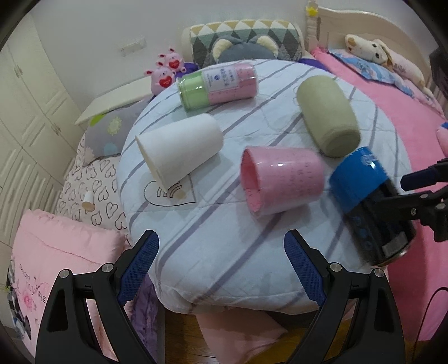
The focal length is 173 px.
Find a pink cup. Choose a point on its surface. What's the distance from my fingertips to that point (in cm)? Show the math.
Where the fingertips would meet: pixel (219, 229), depth ≈ 13.1 cm
Pink cup: pixel (280, 180), depth ≈ 13.2 cm
Forward = object depth - fingertip depth = 13.2 - 13.1 = 0.1 cm
Right of the fingertips ≈ 4.8 cm
Down from the fingertips ≈ -3.7 cm
Total distance = sqrt(forward^2 + right^2 + down^2) = sqrt(0.1^2 + 4.8^2 + (-3.7)^2) = 6.1 cm
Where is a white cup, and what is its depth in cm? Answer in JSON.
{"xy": [179, 149], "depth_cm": 16.8}
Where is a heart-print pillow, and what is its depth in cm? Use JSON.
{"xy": [95, 179], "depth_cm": 85.3}
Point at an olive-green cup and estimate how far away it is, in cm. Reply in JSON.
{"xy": [328, 114], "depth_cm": 16.5}
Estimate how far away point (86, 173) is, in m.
0.904
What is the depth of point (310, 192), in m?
0.138
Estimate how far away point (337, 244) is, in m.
0.140
